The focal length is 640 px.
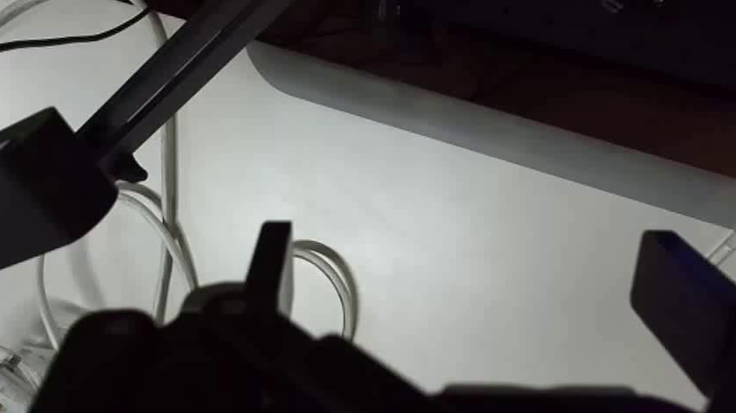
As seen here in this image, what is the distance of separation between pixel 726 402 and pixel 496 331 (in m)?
0.436

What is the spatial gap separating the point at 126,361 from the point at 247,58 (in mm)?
456

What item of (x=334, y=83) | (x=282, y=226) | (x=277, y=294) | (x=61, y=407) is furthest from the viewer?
(x=334, y=83)

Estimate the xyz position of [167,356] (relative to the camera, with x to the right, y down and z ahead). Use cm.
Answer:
(-3.4, 2.6, 11.0)

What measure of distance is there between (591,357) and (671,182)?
0.146 meters

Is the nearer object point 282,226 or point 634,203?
point 282,226

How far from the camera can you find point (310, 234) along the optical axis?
53.8 centimetres

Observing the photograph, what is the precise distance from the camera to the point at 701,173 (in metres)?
0.474

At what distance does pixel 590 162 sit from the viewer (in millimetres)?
489

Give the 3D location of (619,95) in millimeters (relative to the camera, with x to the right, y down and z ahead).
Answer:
(488, -217, 1253)

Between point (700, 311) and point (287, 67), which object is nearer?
point (700, 311)

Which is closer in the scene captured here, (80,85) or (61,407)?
(61,407)

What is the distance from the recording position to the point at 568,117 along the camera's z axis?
4.196 ft

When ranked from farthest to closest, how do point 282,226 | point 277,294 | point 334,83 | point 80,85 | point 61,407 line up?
point 80,85 → point 334,83 → point 282,226 → point 277,294 → point 61,407

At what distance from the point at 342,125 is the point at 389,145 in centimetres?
4.2

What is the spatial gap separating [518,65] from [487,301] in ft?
2.845

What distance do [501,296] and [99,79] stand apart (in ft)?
1.287

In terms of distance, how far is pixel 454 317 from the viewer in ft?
1.711

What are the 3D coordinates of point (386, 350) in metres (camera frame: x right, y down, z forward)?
(0.015, 0.120, 0.539)

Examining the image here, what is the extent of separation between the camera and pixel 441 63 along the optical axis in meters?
1.301

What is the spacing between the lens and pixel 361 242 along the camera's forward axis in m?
0.529

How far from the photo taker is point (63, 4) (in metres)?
0.554

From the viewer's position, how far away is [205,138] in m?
0.545
